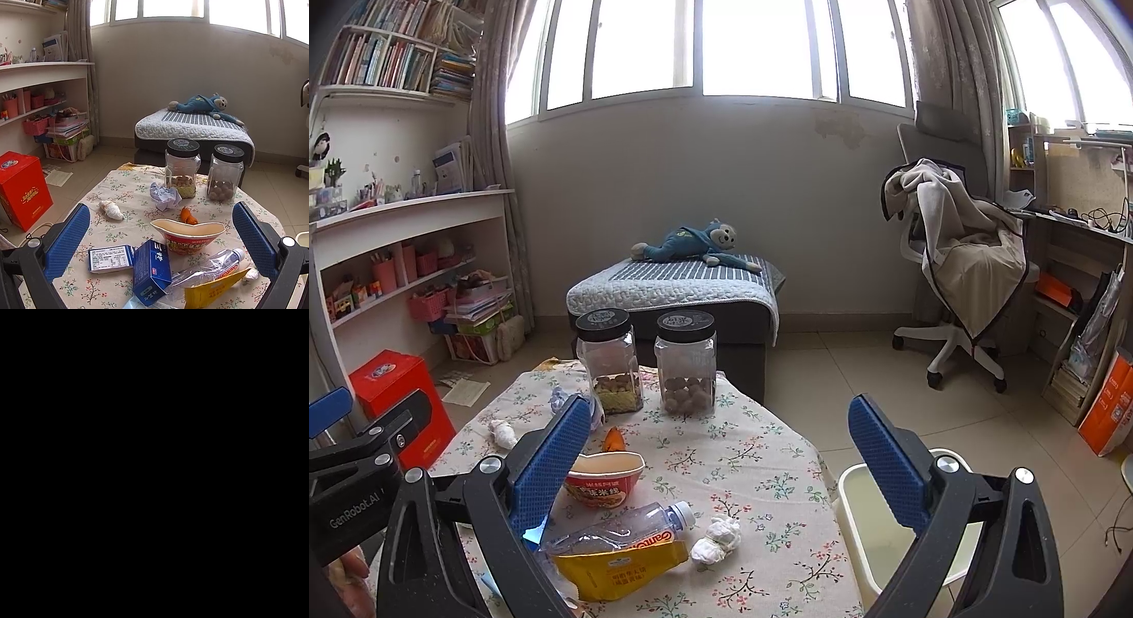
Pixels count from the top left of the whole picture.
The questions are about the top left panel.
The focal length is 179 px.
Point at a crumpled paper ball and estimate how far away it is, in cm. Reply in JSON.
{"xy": [164, 196], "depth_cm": 46.1}
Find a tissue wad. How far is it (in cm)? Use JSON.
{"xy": [111, 210], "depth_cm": 44.3}
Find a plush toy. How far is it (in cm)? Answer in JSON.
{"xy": [205, 106], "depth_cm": 102.8}
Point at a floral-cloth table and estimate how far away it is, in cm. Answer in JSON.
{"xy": [118, 187], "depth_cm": 57.7}
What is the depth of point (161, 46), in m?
1.142
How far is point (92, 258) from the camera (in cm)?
30.7
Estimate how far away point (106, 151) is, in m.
1.449
